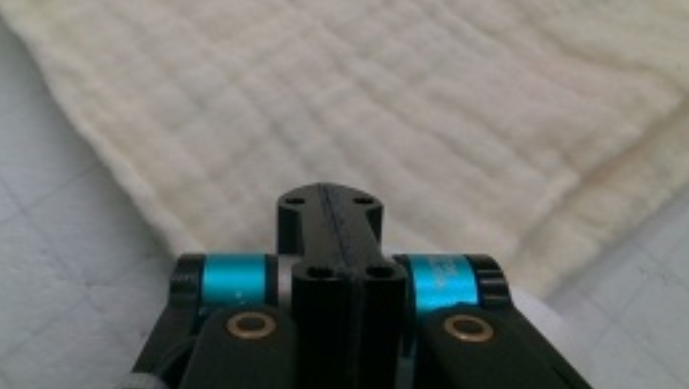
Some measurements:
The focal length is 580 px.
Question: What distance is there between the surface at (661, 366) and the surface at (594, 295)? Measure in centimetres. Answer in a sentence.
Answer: The straight-line distance between the surface at (661, 366) and the surface at (594, 295) is 1.8 centimetres.

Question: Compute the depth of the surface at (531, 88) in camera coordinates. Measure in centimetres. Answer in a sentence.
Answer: The surface at (531, 88) is at a depth of 15.5 centimetres.

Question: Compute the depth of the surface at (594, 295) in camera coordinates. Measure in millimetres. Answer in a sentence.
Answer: The distance from the camera to the surface at (594, 295) is 129 millimetres.

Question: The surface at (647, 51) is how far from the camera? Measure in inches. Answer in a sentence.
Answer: Measured from the camera, the surface at (647, 51) is 6.7 inches away.

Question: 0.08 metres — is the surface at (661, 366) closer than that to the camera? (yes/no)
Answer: No

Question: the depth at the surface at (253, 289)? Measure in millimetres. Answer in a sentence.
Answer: The distance between the lens and the surface at (253, 289) is 79 millimetres.

